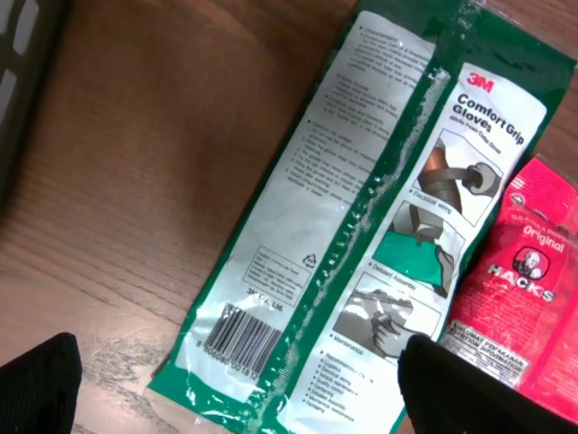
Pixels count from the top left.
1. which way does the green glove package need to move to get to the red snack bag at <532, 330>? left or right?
right
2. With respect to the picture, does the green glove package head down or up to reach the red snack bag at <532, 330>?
down
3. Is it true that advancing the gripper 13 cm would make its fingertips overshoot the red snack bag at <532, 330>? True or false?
true
